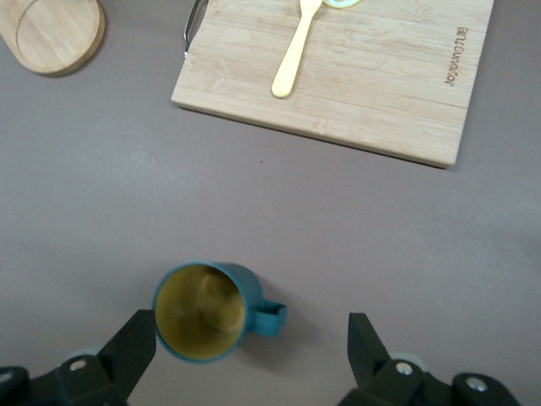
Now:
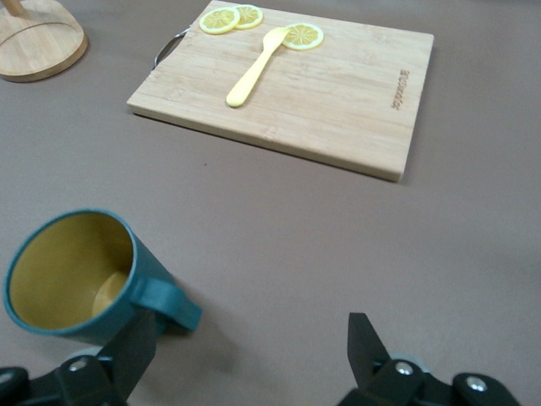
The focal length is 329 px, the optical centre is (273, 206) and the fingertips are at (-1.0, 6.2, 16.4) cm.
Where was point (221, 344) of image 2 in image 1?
[305, 327]
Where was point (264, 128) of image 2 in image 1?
[314, 121]
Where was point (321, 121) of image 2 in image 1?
[372, 108]
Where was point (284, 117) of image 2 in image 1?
[333, 106]
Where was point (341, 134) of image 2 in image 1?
[393, 122]
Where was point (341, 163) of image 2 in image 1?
[392, 154]
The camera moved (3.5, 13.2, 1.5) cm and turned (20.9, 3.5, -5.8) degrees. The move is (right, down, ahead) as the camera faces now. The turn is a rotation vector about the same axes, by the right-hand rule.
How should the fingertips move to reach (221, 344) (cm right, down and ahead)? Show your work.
Same point in image 1: (305, 327)
Lens distortion: small
With the camera's turn undone = (305, 327) rotated by (-20.9, -3.5, 5.8) degrees = (267, 494)
Shift in y = 494 - 344 = 150 px
Pixels from centre = 494 - 206 = 288 px
Depth = (focal length * move down - pixels from centre * move ahead) / shift = (329 * 13.2 - 288 * 1.5) / 150 = (4342.8 - 432) / 150 = 3910.8 / 150 = 26.1 cm
Right of the camera = (x - centre x) * depth / focal length = (221 - 273) * 26.1 / 329 = -4.1 cm
Down from the camera = (y - centre y) * depth / focal length = (344 - 206) * 26.1 / 329 = 10.9 cm
Offset = (right, down, depth) - fingertips = (-4.1, 10.9, 26.1) - (-1.0, 6.2, 16.4) = (-3.1, 4.7, 9.7) cm
Would the fingertips close on that exact spot? no
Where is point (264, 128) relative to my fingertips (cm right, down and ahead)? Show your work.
Same point in image 1: (314, 121)
Lens distortion: small
With the camera's turn undone = (314, 121) rotated by (-20.9, -3.5, 5.8) degrees = (295, 246)
Shift in y = 246 - 128 = 118 px
Pixels from centre = 246 - 206 = 40 px
Depth = (focal length * move down - pixels from centre * move ahead) / shift = (329 * 13.2 - 40 * 1.5) / 118 = (4342.8 - 60) / 118 = 4282.8 / 118 = 36.3 cm
Right of the camera = (x - centre x) * depth / focal length = (264 - 273) * 36.3 / 329 = -1.0 cm
Down from the camera = (y - centre y) * depth / focal length = (128 - 206) * 36.3 / 329 = -8.6 cm
Offset = (right, down, depth) - fingertips = (-1.0, -8.6, 36.3) - (-1.0, 6.2, 16.4) = (0.0, -14.8, 19.9) cm
Would the fingertips close on that exact spot? no
